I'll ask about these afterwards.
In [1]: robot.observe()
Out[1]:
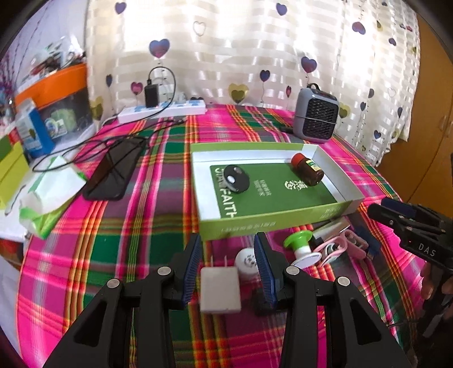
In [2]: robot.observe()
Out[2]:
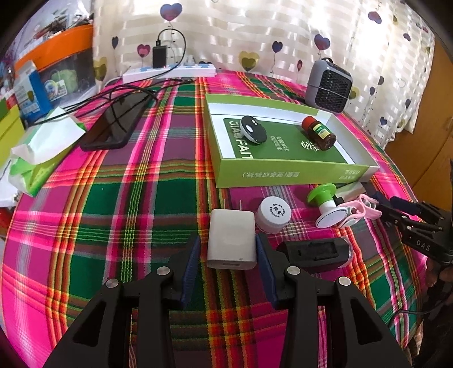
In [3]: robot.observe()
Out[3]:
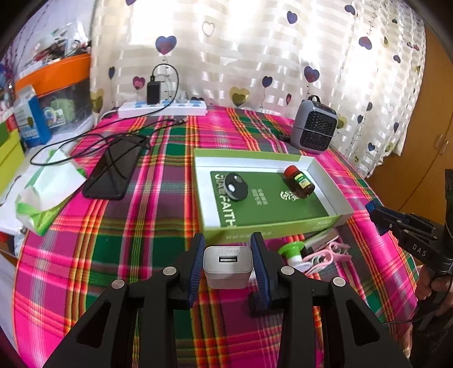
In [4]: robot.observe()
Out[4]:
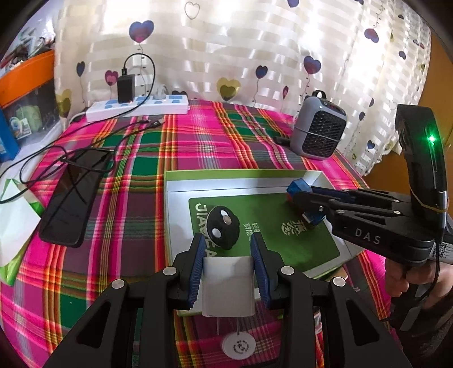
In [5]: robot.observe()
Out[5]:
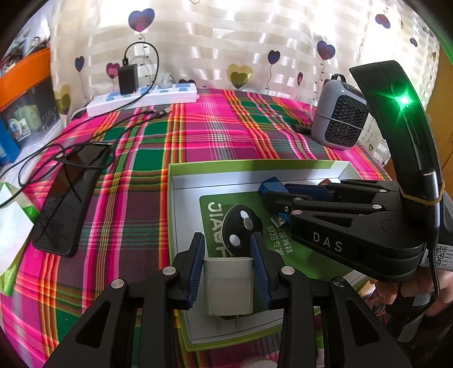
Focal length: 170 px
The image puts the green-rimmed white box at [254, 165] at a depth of 17.4 cm.
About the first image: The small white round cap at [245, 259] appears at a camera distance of 15.0 cm.
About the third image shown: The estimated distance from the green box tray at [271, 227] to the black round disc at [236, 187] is 8.0 cm.
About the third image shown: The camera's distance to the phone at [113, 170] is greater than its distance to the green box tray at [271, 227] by 5.0 cm.
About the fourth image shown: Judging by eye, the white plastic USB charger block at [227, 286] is 9.6 cm from the camera.
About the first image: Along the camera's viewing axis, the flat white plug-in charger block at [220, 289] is 12.7 cm out.
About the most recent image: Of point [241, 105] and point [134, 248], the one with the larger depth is point [241, 105].
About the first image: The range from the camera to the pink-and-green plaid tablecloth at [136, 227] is 18.2 cm.
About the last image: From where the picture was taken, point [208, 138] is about 24.2 cm away.
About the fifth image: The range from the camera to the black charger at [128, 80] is 26.5 cm.
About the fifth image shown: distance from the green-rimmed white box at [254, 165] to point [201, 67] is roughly 35.5 cm
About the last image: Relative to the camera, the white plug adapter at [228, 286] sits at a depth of 9.7 cm.
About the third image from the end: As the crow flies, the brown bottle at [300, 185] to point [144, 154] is 27.5 cm.
